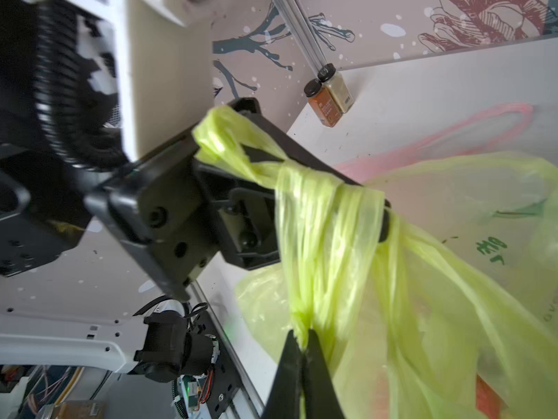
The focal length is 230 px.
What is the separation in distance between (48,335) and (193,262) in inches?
13.05

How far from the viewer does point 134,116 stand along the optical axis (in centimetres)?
8.9

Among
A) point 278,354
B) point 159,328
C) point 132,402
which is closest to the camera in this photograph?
point 278,354

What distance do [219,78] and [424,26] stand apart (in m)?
0.513

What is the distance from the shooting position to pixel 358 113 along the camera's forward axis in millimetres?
554

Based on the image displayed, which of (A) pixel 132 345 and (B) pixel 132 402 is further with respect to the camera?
(B) pixel 132 402

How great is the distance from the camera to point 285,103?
77.0 cm

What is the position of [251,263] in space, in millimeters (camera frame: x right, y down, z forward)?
(-14, 28, 132)

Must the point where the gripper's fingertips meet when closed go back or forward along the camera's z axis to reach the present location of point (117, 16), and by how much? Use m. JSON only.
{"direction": "back", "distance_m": 0.019}

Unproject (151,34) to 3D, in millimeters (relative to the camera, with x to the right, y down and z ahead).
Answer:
(-42, -54, 82)

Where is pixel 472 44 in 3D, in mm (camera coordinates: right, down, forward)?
(409, -326, 456)

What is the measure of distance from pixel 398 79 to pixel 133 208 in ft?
2.023

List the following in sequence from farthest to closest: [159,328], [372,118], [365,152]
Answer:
[372,118]
[365,152]
[159,328]

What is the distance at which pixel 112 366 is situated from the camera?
0.356 metres

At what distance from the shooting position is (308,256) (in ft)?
0.304

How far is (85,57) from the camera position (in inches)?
3.85

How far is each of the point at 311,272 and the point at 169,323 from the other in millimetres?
400

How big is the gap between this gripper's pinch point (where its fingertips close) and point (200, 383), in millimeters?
465

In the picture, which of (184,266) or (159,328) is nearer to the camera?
(184,266)

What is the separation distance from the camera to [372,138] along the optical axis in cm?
48.7

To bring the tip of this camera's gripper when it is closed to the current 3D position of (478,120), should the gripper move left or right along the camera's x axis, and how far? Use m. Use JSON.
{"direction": "right", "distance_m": 0.319}

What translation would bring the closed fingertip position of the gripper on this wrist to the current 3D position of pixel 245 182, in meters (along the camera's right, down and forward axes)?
(-0.023, -0.061, 0.008)

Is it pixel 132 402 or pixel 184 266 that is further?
pixel 132 402

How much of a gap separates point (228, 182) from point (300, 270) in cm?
4.8

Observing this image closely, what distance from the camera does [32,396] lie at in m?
0.674

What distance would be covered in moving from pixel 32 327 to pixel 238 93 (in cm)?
60.9

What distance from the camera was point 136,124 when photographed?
0.090 m
